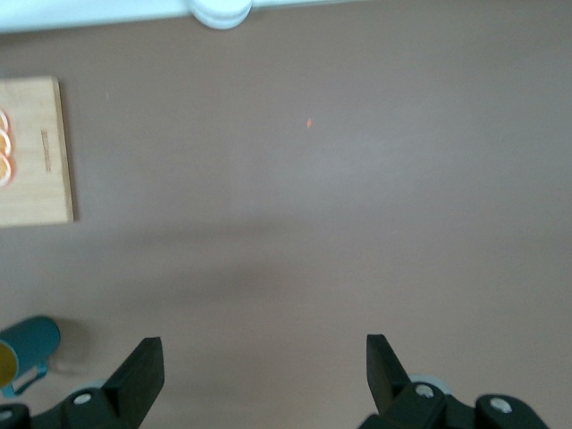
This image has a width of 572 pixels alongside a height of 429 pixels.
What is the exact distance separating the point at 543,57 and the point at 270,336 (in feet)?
2.113

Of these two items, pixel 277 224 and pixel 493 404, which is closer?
pixel 493 404

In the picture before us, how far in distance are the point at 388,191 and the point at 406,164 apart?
0.173 ft

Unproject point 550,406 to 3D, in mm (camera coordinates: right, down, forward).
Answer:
(453, 329, 595)

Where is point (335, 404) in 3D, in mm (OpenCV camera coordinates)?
(84, 333, 607)

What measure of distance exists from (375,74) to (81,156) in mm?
514

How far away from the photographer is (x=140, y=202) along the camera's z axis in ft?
1.936

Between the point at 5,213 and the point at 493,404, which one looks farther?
the point at 5,213

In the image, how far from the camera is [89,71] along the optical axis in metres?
0.576

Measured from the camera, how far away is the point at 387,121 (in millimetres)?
567

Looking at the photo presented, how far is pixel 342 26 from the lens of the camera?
55.8cm

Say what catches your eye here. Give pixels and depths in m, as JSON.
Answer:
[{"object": "cup", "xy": [31, 345], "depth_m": 0.544}]

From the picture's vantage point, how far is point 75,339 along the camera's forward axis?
0.614 m

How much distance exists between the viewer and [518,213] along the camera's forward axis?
57.2 centimetres

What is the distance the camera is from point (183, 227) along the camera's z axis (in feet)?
1.940

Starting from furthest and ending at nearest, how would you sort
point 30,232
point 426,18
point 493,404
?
point 30,232, point 426,18, point 493,404

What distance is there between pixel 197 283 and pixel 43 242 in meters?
0.283

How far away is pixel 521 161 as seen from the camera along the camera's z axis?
0.565m
